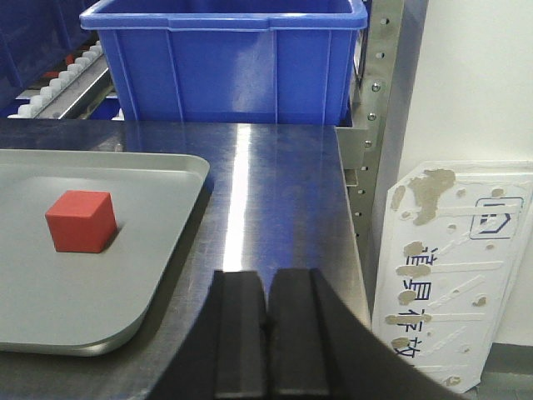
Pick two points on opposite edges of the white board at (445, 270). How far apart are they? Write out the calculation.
True size: about 29.9 cm
Edge pixels: (379, 263), (514, 279)
Apparent size = sqrt((514 - 379)^2 + (279 - 263)^2) = 136 px
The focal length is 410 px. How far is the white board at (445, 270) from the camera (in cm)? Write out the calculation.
Depth = focal length * true size / apparent size = 410 * 29.9 / 136 = 90.1 cm
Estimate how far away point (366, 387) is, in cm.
6.6
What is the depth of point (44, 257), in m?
0.32
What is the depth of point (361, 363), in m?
0.07
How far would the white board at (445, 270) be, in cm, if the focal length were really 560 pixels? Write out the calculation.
Depth = focal length * true size / apparent size = 560 * 29.9 / 136 = 123.1 cm
